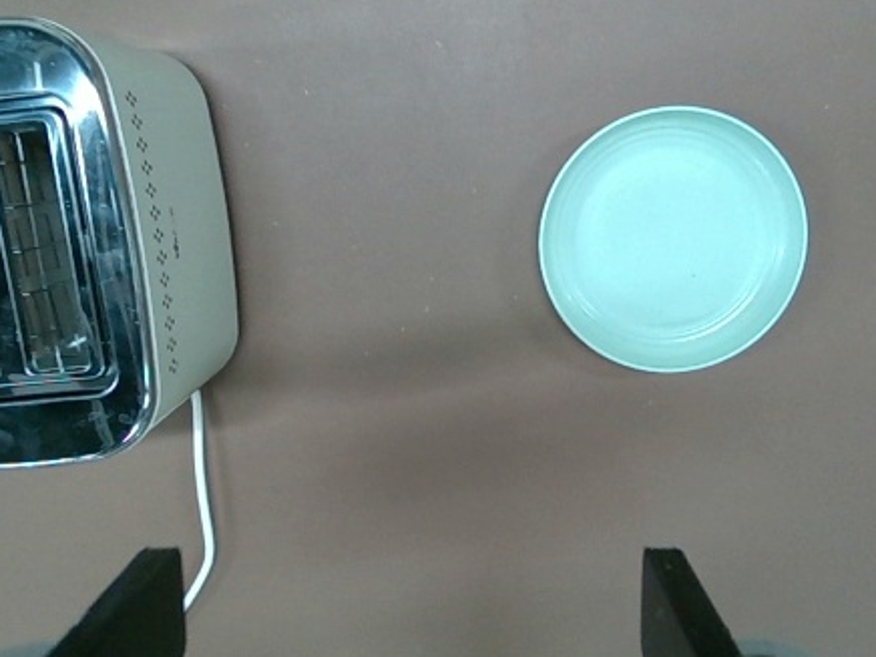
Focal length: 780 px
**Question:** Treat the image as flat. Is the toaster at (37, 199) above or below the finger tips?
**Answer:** Above

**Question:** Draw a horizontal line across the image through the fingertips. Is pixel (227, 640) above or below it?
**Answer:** Below

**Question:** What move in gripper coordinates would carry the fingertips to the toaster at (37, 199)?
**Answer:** Left 23.8 cm, up 7.8 cm, forward 29.2 cm

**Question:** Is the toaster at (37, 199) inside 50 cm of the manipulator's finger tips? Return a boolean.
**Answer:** True

